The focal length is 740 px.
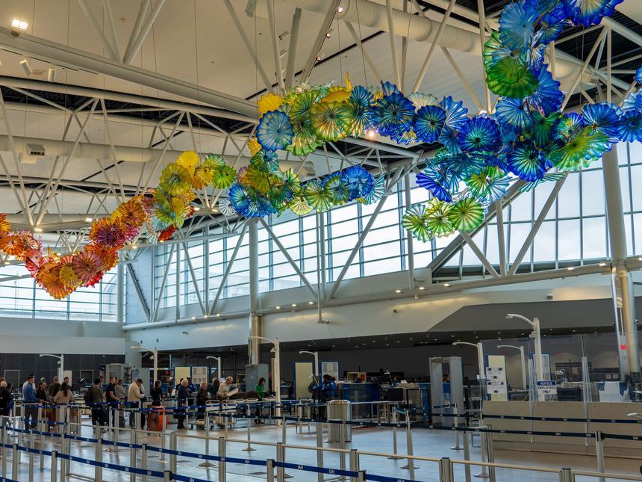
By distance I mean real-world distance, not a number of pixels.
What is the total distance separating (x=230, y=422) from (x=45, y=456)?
838 centimetres

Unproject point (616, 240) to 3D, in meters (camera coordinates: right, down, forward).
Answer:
(10.35, -0.03, 26.38)

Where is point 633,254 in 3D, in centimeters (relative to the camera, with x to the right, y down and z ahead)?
(1192, 51, 2873)

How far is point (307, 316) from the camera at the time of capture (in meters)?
39.2

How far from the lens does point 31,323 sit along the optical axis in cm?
5051

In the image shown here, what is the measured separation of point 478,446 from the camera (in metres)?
19.1

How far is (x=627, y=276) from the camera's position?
2594 cm

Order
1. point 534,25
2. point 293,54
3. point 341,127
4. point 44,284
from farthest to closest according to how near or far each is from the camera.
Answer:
point 44,284 > point 293,54 > point 341,127 > point 534,25

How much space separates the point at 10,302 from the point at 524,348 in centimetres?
4093

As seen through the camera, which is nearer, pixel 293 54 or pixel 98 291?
pixel 293 54

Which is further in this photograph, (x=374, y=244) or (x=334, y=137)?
(x=374, y=244)

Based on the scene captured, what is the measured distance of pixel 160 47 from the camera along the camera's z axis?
18711 millimetres

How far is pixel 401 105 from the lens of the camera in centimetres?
1059

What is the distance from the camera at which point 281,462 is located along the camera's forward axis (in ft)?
29.1

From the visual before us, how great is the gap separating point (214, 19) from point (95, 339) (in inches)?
1555

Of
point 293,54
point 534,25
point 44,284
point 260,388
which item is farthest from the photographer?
point 260,388

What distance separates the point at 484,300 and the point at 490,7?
1509 cm

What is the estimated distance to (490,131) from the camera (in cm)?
911

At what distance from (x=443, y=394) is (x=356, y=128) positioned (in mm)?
18864

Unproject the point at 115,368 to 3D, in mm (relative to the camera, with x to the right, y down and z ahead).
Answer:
(-11491, 7089, 41092)

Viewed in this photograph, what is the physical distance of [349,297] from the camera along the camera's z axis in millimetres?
37136

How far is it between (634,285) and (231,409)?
52.6 feet
